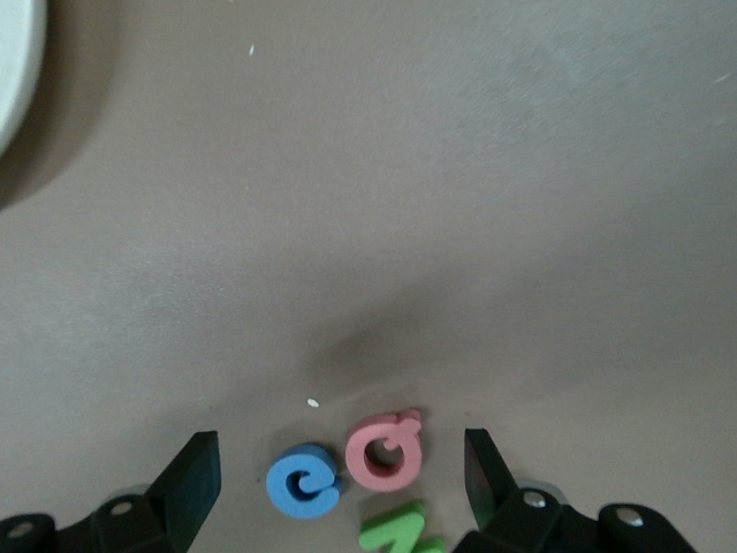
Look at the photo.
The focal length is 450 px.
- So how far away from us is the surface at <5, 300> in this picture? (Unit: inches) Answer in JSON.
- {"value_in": 7.6}
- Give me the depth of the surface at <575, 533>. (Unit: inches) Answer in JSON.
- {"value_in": 3.9}
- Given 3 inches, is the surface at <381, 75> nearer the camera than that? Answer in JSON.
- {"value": false}
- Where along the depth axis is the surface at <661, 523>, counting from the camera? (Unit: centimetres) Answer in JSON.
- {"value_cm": 9.5}
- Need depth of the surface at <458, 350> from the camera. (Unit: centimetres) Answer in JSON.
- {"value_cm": 18.8}
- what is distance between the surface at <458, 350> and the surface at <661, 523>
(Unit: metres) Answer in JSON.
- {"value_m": 0.099}
